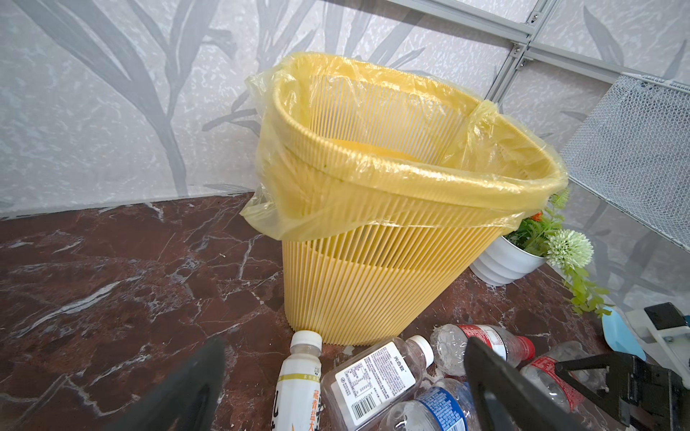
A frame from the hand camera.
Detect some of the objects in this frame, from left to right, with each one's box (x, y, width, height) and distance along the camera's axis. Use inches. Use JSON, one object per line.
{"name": "yellow trash can", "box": [241, 53, 326, 292], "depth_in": 5.9}
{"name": "white plastic bottle", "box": [271, 330, 51, 101], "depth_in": 9.9}
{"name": "white plastic bottle", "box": [322, 335, 111, 96], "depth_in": 11.2}
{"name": "white plastic bottle", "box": [380, 378, 101, 53], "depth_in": 10.8}
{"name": "clear plastic bottle", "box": [431, 324, 103, 52], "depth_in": 13.2}
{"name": "white flower pot", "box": [470, 236, 76, 50], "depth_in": 17.9}
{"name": "green plant", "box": [505, 189, 106, 128], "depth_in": 16.7}

